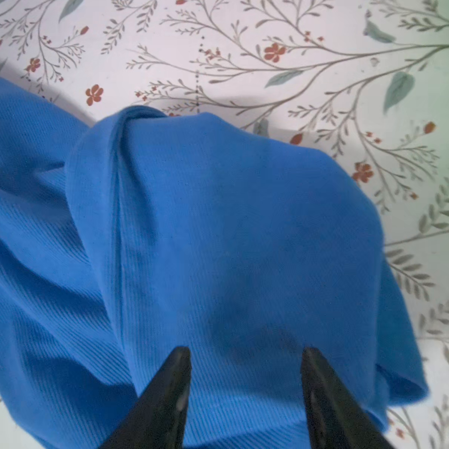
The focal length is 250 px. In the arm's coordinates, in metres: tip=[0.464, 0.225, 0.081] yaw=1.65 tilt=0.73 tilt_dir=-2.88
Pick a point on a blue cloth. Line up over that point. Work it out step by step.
Blue cloth: at (134, 236)
Going straight down, the gripper lands at: (259, 332)
Offset right in the picture ~ -0.055 m
Offset up in the picture ~ 0.049 m
Picture right, in the arm's axes = (cos(yaw), sin(yaw)) = (cos(1.65), sin(1.65)) = (-0.079, 0.997)
Picture up, in the arm's axes = (-sin(yaw), cos(yaw)) = (-0.997, -0.079)
Move = offset right * picture right + offset up * picture up = -0.055 * (-0.079, 0.997) + 0.049 * (-0.997, -0.079) = (-0.045, -0.059) m
Target = tip + move = (0.464, 0.225) + (-0.045, -0.059) = (0.419, 0.166) m
Distance to move = sqrt((-0.045)**2 + (-0.059)**2) = 0.074 m
Already lined up (within 0.02 m)? 0.074 >= 0.02, so no
